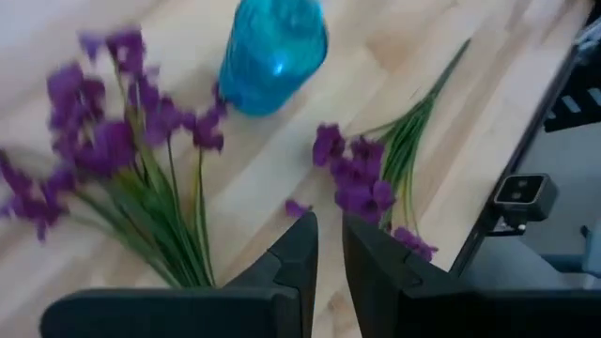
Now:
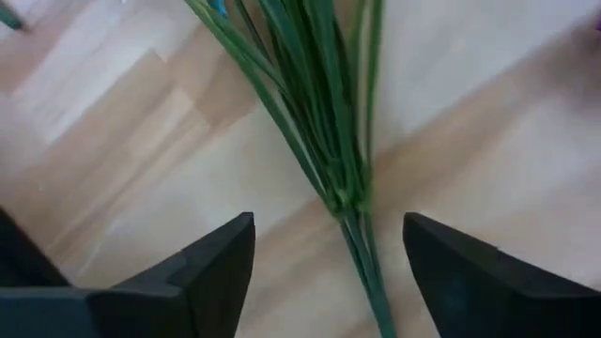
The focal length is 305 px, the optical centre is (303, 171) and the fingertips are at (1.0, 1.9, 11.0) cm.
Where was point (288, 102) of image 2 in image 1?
[166, 264]
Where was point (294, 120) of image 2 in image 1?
[169, 274]
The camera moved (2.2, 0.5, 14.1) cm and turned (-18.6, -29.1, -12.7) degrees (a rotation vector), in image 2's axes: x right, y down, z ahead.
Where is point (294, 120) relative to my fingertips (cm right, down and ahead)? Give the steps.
Same point in image 1: (169, 274)
Lens distortion: small, but the point shifts too little to triangulate reliably
Depth by eye: about 10.6 cm
Right of the camera = (x - centre x) * depth / focal length = (294 - 303) * 10.6 / 305 = -0.3 cm
Down from the camera = (y - centre y) * depth / focal length = (120 - 171) * 10.6 / 305 = -1.8 cm
Offset = (right, down, depth) - fingertips = (-0.3, -1.8, 10.6) - (1.0, 1.9, 11.0) = (-1.3, -3.7, -0.4) cm
Would the fingertips close on that exact spot? no
